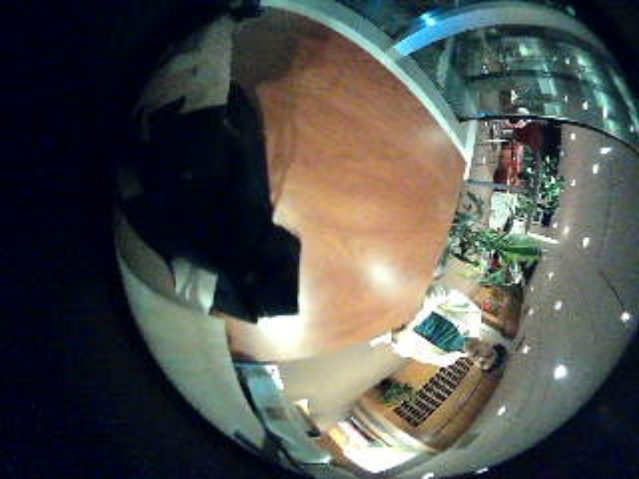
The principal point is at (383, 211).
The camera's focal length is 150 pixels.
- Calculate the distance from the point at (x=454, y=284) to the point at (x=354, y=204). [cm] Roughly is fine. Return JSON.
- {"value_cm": 390}
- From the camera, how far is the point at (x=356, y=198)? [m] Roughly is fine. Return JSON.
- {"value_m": 0.23}
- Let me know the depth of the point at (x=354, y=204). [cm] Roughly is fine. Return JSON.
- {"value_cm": 23}
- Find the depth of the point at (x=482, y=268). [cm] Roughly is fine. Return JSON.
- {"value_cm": 75}
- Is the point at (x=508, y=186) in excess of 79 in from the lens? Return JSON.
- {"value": false}
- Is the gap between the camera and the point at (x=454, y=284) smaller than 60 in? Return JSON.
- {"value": false}
